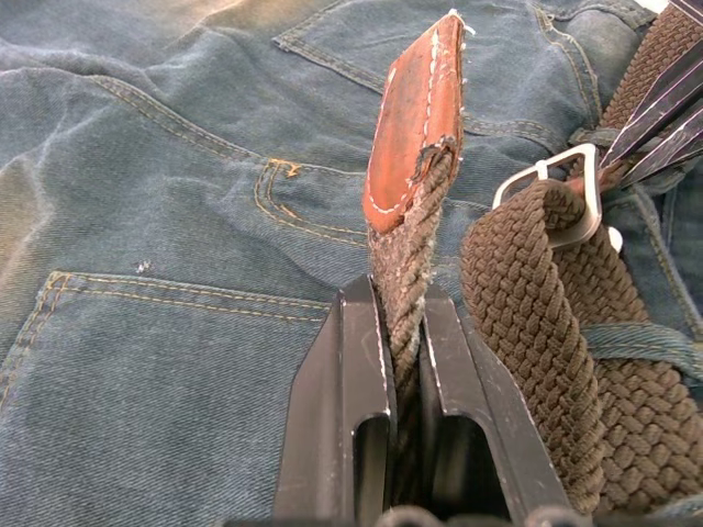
The spot at column 60, row 44 and the spot at column 441, row 33: which is further from the camera? Tell me briefly. the spot at column 60, row 44
Taking the spot at column 405, row 154 as the closer one, how much farther is the spot at column 662, row 44 in millimeters? Tell me briefly. Something like 126 millimetres.
Where along the depth axis is the spot at column 142, row 250, counting from the camera in millimeters? Tell me briefly. It's roughly 191 millimetres from the lens.
Estimate the distance from the camera to the spot at column 187, row 331. [millimeters] Tell me briefly. Close to 171 millimetres.
Tell me how far into the scene the spot at column 325, row 226 sits, measured from the camera. [millimeters] Tell me briefly. Somewhere near 194 millimetres.
Could you tell me how far apart the spot at column 142, row 250 and the spot at column 441, row 33 really are in millimeters? Tell me briefly. 160 millimetres or so.
how far the spot at column 187, row 331 from the spot at column 325, row 226
[millimeters] Tell me briefly. I'd say 72 millimetres.
